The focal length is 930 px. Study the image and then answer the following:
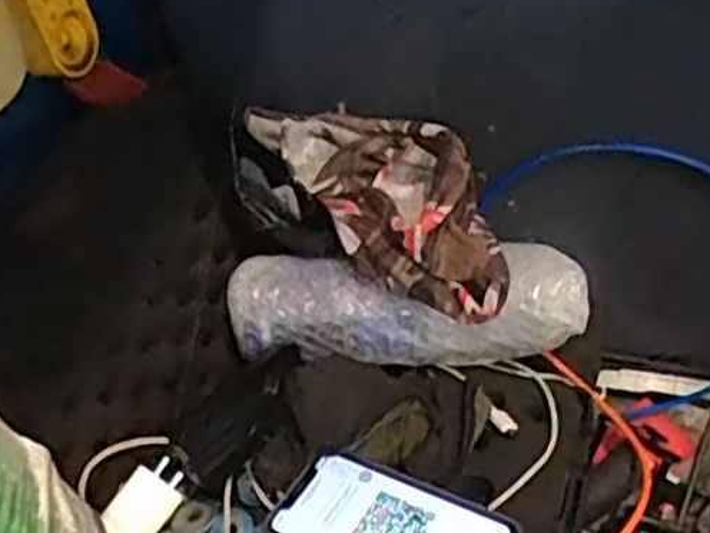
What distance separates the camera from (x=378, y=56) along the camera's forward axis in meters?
0.640

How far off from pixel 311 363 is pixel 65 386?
156 mm

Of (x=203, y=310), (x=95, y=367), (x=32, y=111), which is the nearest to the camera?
(x=32, y=111)

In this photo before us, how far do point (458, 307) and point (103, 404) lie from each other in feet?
0.793

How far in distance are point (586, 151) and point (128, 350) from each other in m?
0.331

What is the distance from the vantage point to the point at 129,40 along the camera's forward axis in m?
0.597

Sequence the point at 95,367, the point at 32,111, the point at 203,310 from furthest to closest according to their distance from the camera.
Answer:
the point at 203,310 > the point at 95,367 > the point at 32,111

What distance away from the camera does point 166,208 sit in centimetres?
64.7

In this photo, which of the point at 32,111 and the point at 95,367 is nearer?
the point at 32,111

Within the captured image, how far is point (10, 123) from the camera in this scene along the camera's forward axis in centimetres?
54.5

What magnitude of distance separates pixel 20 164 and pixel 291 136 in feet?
0.527

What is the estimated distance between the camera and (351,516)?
59.4cm

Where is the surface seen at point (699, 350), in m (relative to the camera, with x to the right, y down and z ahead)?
(0.259, 0.063, 0.690)

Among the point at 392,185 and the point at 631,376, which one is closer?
the point at 392,185

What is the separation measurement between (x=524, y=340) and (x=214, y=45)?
0.991 ft

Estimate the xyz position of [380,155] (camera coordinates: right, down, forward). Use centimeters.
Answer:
(1.7, -7.4, 62.5)

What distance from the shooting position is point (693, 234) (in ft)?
2.020

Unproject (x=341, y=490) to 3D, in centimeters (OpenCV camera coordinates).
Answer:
(-0.8, 14.4, 60.4)

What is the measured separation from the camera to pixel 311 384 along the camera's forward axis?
2.037 feet

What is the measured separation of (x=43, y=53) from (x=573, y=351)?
445mm

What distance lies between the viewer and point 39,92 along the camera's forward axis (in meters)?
0.557

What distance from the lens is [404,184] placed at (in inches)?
24.66
